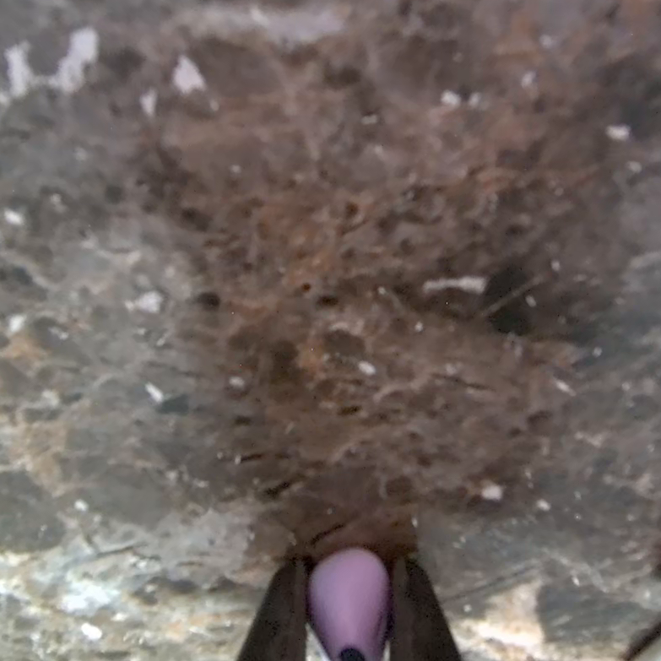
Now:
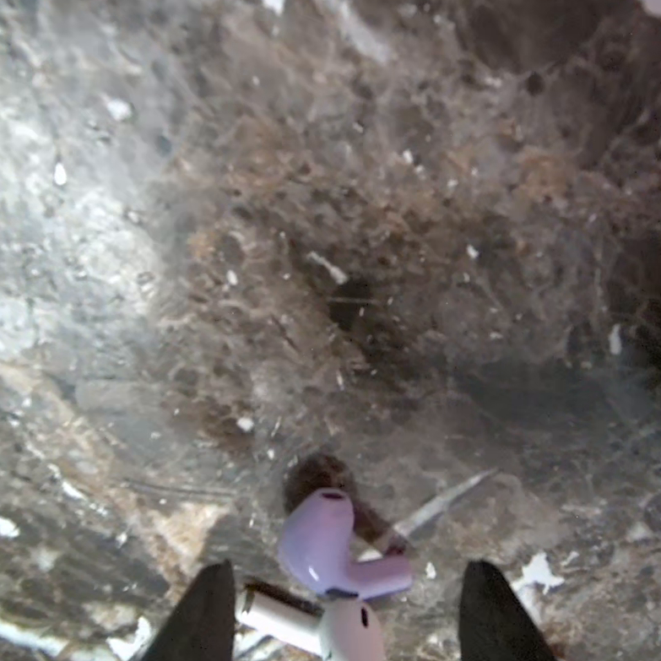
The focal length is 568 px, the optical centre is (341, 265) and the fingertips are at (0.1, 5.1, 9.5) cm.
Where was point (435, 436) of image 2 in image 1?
out of view
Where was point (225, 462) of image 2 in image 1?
[501, 539]
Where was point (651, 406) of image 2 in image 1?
out of view
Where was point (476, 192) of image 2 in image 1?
[567, 60]
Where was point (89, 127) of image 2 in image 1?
[141, 338]
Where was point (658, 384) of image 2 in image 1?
out of view
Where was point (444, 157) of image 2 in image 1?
[494, 59]
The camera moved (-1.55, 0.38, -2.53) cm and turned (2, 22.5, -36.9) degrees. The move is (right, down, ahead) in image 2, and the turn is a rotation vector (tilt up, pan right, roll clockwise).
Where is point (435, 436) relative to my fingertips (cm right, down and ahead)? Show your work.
Same point in image 1: out of view, so can't triangulate
Depth by eye ≈ 11.5 cm
Right of the camera ≈ 1.9 cm
Down from the camera ≈ 3.2 cm
Offset = (right, down, depth) − fingertips = (1.9, 3.2, 11.5) − (0.1, 5.1, 9.5) = (1.8, -1.9, 2.0) cm
Would the fingertips close on that exact spot? no
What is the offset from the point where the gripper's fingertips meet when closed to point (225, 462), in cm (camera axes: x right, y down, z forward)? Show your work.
Same point in image 1: (501, 539)
Lens distortion: small
With the camera's turn undone = (501, 539) rotated by (-2, -22.5, 36.9) degrees = (77, 543)
Parallax in x = 77 − 225 = -148 px
Pixels from centre = 77 − 341 = -264 px
Depth = (focal length × move right − pixels from centre × move ahead) ÷ parallax = (568 × (-1.55) − (-264) × (-2.53)) ÷ (-148) = (-880.4 − 667.92) ÷ (-148) = -1548.32 ÷ (-148) = 10.5 cm
Right of the camera ≈ -2.1 cm
Down from the camera ≈ 3.4 cm
Offset = (right, down, depth) − fingertips = (-2.1, 3.4, 10.5) − (0.1, 5.1, 9.5) = (-2.2, -1.7, 1.0) cm
Would the fingertips close on that exact spot? no
